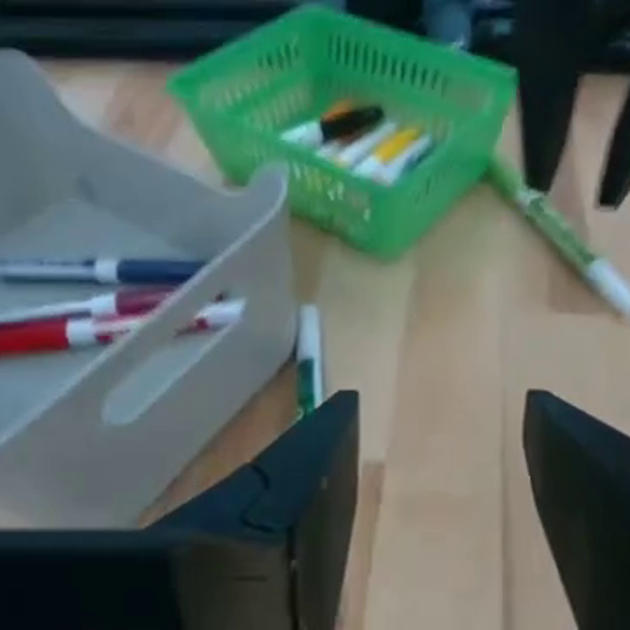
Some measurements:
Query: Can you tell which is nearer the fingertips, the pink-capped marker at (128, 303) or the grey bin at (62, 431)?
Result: the grey bin
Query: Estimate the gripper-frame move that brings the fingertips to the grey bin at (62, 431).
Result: left: 3.8 inches, down: 0.9 inches and forward: 1.3 inches
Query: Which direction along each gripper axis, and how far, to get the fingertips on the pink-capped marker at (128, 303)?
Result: left: 5.1 inches, down: 0.9 inches and forward: 5.6 inches
